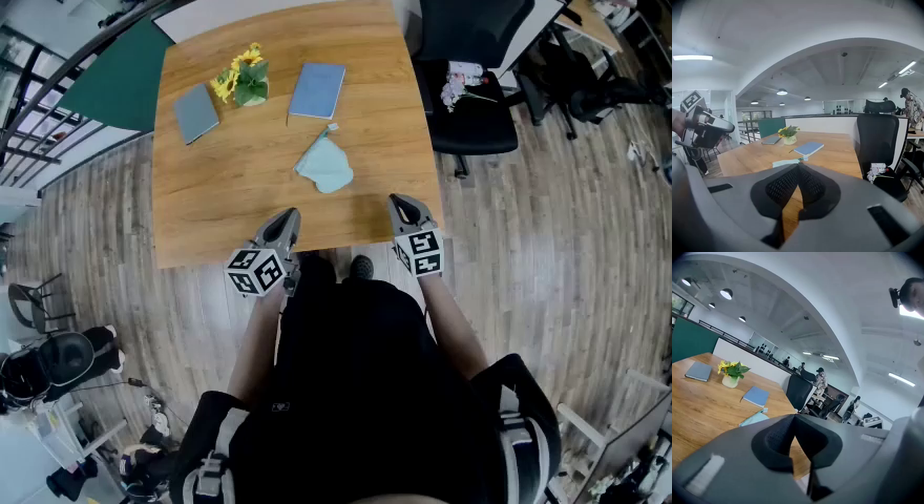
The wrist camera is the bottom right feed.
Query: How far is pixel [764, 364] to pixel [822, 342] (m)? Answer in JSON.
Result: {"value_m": 4.18}
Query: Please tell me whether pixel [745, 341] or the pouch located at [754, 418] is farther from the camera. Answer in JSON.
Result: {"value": "pixel [745, 341]"}
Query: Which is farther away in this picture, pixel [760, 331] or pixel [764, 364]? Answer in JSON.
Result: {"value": "pixel [760, 331]"}
